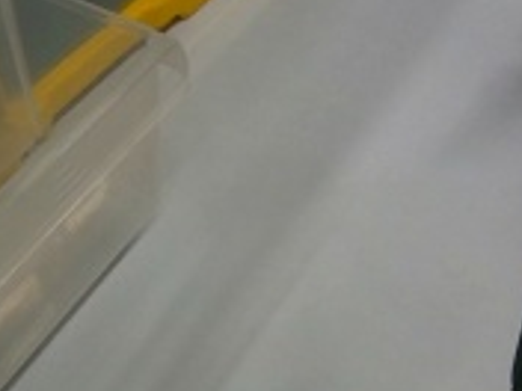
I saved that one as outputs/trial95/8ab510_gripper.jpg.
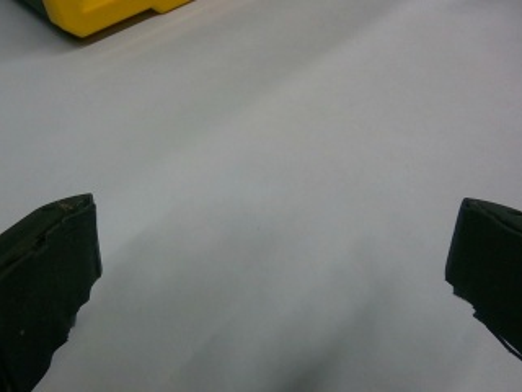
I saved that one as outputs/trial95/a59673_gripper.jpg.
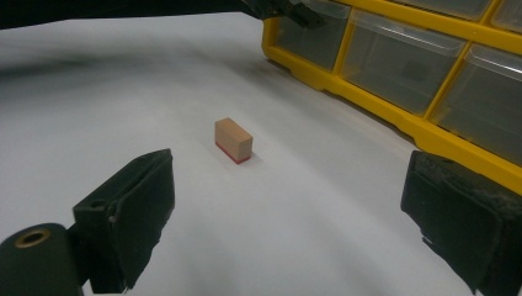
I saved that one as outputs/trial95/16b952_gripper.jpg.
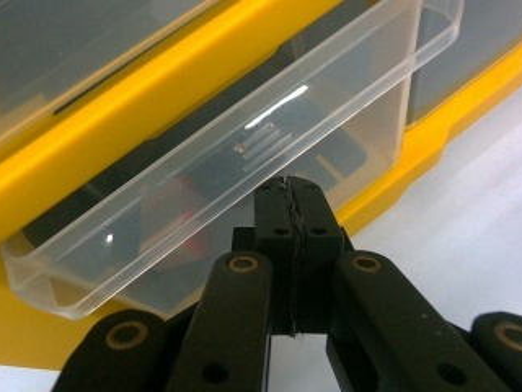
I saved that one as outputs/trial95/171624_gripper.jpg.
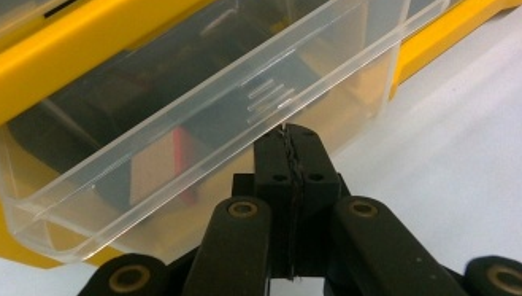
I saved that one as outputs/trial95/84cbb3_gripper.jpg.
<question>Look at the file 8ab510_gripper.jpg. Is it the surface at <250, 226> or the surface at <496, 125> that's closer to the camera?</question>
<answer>The surface at <250, 226> is closest.</answer>
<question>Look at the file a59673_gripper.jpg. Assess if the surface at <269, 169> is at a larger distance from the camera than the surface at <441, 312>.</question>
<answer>yes</answer>
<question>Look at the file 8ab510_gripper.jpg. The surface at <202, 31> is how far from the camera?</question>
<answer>14.4 inches from the camera.</answer>
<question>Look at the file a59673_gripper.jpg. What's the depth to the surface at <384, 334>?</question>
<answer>Approximately 5.5 inches.</answer>
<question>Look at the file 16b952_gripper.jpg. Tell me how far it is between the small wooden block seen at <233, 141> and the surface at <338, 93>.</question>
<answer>They're about 7.0 inches apart.</answer>
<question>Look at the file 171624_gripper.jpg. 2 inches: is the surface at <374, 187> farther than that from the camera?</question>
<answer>yes</answer>
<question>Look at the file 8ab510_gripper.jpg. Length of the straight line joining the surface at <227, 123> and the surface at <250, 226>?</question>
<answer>approx 2.5 inches</answer>
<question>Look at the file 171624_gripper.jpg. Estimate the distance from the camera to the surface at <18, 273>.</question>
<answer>Somewhere near 2.9 inches.</answer>
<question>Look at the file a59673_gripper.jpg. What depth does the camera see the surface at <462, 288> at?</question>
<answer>About 3.5 inches from the camera.</answer>
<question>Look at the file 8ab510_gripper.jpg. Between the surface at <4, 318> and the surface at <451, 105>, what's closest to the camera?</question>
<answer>The surface at <4, 318>.</answer>
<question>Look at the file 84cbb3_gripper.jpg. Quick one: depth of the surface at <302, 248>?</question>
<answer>Estimated at 3.1 inches.</answer>
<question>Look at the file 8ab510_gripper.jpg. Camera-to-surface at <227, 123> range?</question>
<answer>The depth is 12.6 inches.</answer>
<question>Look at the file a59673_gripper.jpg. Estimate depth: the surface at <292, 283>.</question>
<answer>Its depth is about 5.9 inches.</answer>
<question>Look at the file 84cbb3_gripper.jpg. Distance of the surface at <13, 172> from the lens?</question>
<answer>Approximately 3.2 inches.</answer>
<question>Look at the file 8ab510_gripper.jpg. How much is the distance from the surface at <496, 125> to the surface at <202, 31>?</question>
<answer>Approximately 6.2 inches.</answer>
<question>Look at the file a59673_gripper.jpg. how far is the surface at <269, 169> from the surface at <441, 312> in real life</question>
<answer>Just about 3.9 inches.</answer>
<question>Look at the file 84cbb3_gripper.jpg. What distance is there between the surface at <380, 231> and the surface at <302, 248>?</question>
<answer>I get 0.8 inches.</answer>
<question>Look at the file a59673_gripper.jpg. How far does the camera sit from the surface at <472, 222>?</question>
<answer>Maybe 3.3 inches.</answer>
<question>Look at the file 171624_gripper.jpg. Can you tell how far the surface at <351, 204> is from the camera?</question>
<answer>I'd estimate 5.7 inches.</answer>
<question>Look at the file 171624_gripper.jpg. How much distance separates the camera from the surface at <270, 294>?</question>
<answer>About 2.5 inches from the camera.</answer>
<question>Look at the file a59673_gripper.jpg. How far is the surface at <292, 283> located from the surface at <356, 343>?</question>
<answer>It's about 1.3 inches.</answer>
